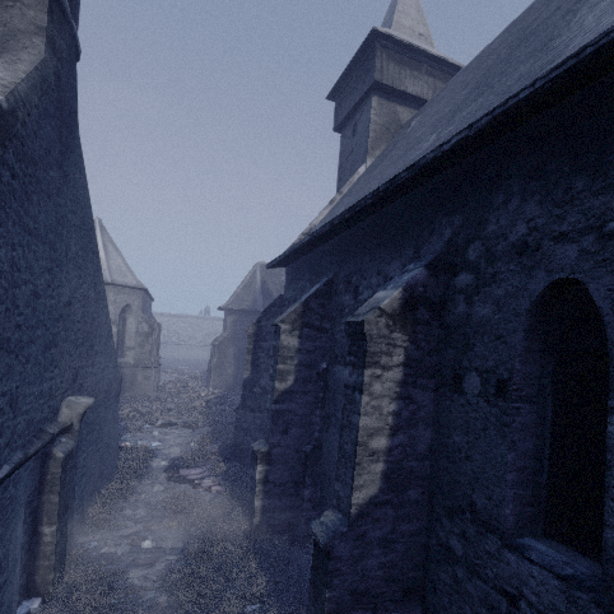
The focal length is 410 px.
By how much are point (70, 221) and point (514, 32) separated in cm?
984

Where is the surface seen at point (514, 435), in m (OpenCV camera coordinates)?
(2.19, 1.36, 4.02)

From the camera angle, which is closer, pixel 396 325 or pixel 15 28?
pixel 396 325

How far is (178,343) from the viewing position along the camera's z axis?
8209 cm

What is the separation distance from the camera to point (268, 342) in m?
13.9

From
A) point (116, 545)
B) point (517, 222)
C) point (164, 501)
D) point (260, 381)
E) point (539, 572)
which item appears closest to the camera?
point (539, 572)

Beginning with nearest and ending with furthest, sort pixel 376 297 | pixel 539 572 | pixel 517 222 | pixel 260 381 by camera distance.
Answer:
pixel 539 572
pixel 517 222
pixel 376 297
pixel 260 381

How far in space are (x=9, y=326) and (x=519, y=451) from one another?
19.5 ft

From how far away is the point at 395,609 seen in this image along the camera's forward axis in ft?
16.4

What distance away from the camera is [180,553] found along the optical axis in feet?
27.9

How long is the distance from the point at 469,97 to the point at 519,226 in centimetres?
428

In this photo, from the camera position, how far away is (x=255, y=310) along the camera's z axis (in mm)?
34453

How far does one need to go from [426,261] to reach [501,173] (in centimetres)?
146

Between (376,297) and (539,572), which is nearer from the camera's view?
(539,572)

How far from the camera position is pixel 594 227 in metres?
3.41

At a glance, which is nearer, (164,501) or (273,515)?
(273,515)

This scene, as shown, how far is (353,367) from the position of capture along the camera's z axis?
5.46 m

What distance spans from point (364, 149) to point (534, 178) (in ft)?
38.8

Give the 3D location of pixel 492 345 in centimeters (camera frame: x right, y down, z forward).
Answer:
(211, 45, 441)

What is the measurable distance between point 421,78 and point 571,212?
13860 mm

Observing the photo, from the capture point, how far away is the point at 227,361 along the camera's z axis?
1409 inches

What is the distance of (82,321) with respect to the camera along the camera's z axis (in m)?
8.91

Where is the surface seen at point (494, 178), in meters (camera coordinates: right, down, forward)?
(2.22, -1.49, 4.71)
